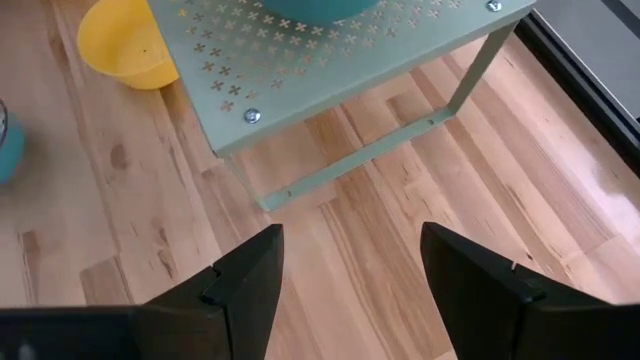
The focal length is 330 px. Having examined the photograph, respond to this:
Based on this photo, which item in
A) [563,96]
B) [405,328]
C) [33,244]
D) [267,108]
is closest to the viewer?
[267,108]

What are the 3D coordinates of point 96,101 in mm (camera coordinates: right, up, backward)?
(-268, 93, -375)

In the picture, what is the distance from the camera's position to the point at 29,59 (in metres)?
0.396

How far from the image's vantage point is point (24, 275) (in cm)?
31.6

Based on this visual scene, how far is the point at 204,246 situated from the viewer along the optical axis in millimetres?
319

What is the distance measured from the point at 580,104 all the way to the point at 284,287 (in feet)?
1.214

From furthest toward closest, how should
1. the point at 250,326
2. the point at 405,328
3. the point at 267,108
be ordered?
the point at 405,328 → the point at 267,108 → the point at 250,326

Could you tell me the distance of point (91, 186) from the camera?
34.3 centimetres

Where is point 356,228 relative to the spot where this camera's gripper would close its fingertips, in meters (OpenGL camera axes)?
(0.020, -0.029, -0.211)

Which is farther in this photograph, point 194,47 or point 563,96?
point 563,96

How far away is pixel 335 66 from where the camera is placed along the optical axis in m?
0.197

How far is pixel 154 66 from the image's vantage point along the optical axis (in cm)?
33.4

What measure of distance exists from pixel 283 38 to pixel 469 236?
0.808 feet

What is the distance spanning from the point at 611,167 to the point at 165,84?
1.610 feet

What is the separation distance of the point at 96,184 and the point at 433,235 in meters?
0.373

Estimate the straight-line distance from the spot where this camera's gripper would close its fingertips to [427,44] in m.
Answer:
0.148

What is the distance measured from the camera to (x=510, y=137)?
34.4 cm

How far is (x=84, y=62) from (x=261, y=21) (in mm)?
318

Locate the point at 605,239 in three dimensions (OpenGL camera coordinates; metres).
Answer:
(0.270, -0.057, -0.308)

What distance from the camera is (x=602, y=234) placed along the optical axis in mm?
310

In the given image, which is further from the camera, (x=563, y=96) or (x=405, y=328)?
(x=563, y=96)

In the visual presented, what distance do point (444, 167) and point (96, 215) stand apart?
0.366 metres

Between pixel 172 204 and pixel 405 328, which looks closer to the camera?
pixel 405 328

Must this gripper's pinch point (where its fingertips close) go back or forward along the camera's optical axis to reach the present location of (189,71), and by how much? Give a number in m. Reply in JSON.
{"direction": "forward", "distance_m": 0.088}

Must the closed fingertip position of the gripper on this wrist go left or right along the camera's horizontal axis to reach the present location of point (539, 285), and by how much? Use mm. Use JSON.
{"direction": "right", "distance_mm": 32}

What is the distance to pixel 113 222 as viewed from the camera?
330 millimetres

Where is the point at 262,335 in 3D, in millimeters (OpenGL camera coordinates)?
(-16, -39, -80)
